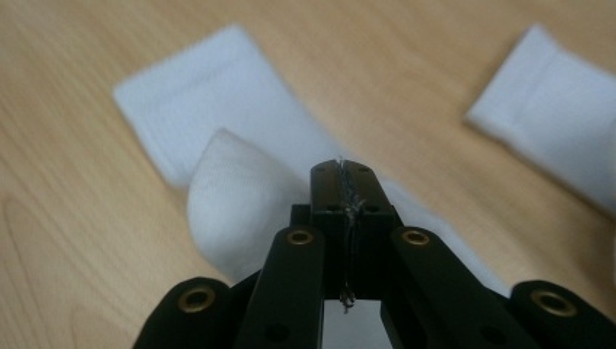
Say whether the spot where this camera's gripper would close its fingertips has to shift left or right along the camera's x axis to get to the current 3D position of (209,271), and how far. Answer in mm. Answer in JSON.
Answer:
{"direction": "left", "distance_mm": 47}

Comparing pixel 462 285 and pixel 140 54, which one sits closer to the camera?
pixel 462 285

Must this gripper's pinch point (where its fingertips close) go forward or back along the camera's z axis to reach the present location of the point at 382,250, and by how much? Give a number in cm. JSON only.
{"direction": "back", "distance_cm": 3.6}

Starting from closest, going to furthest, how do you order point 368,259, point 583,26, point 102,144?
point 368,259 → point 102,144 → point 583,26

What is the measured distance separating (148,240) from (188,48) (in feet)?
0.328

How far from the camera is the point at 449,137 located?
15.0 centimetres

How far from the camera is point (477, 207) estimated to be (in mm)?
137

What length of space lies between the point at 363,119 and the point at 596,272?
0.377 feet

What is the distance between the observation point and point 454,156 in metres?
0.146

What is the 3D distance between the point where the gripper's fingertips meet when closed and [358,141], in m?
0.044

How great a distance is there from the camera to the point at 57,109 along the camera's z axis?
0.495 ft

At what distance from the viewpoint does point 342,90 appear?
0.520 feet

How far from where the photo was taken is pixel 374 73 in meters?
0.163

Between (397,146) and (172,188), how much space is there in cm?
10.3

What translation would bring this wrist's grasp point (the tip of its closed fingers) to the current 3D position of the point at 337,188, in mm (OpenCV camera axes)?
(0, -3, -25)

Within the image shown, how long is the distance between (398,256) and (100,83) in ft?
0.541

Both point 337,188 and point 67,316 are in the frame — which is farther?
point 67,316

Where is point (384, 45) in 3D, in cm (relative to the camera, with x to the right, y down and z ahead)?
(4.1, -6.9, 17.0)

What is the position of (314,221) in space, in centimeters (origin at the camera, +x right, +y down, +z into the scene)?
(0.2, 1.1, 7.6)

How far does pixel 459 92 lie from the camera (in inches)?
6.29

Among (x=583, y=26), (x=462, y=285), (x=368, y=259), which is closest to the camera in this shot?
(x=462, y=285)

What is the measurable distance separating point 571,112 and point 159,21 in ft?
0.724

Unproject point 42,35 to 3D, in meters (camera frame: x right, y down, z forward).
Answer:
(-0.142, -0.074, 0.168)

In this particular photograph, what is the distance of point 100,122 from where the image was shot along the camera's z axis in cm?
14.9

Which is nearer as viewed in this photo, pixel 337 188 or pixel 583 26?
pixel 337 188

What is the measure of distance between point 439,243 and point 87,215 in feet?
0.448

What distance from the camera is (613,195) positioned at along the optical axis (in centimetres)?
13.9
